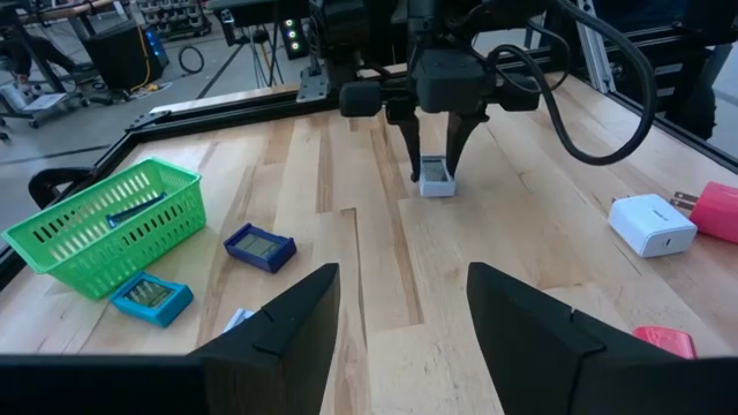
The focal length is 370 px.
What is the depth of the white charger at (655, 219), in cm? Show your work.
Real size ≈ 4.4 cm
Edges: (632, 248), (668, 204)
Size in pixels = sqrt((668 - 632)^2 + (248 - 204)^2) = 57 px
Depth = focal length * real size / size in pixels = 370 * 4.4 / 57 = 28.6 cm
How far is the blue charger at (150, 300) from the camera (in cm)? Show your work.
Real size ≈ 3.7 cm
Edges: (144, 319), (158, 279)
Size in pixels = sqrt((158 - 144)^2 + (319 - 279)^2) = 42 px
Depth = focal length * real size / size in pixels = 370 * 3.7 / 42 = 32.6 cm
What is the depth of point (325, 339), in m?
0.09
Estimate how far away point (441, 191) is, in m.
0.38
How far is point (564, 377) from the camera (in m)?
0.06
